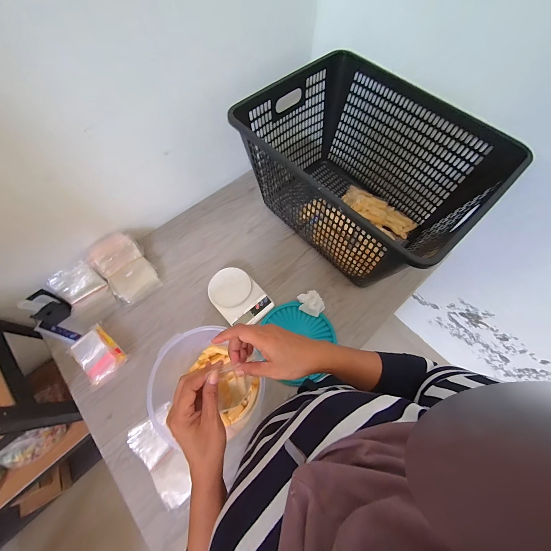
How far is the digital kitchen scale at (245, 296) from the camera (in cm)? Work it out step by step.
Endpoints: (216, 273), (259, 321)
Real size: about 18.3 cm
Size in pixels = sqrt((259 - 216)^2 + (321 - 273)^2) = 64 px
Focal length: about 250 px
Depth = focal length * real size / size in pixels = 250 * 18.3 / 64 = 71.5 cm
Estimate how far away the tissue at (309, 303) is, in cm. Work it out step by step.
Endpoints: (299, 306), (325, 306)
Real size: about 7.4 cm
Size in pixels = 325 - 299 = 26 px
Depth = focal length * real size / size in pixels = 250 * 7.4 / 26 = 71.2 cm
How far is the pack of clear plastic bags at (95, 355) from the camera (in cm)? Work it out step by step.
Endpoints: (81, 337), (112, 373)
Real size: about 12.1 cm
Size in pixels = sqrt((112 - 81)^2 + (373 - 337)^2) = 48 px
Depth = focal length * real size / size in pixels = 250 * 12.1 / 48 = 63.0 cm
